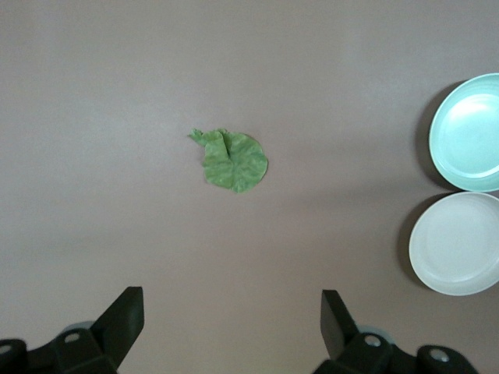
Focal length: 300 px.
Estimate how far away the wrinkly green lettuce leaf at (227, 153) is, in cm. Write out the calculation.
True size ~ 10.1 cm
Edges: (216, 185), (235, 132)
Size in pixels = sqrt((235 - 216)**2 + (185 - 132)**2) = 56 px
Depth = focal length * true size / size in pixels = 300 * 10.1 / 56 = 54.1 cm
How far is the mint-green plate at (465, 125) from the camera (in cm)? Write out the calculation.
True size ~ 17.8 cm
Edges: (463, 83), (463, 188)
Size in pixels = 188 - 83 = 105 px
Depth = focal length * true size / size in pixels = 300 * 17.8 / 105 = 50.9 cm
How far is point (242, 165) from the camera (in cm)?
54.4
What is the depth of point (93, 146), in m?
0.542
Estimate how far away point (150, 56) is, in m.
0.514
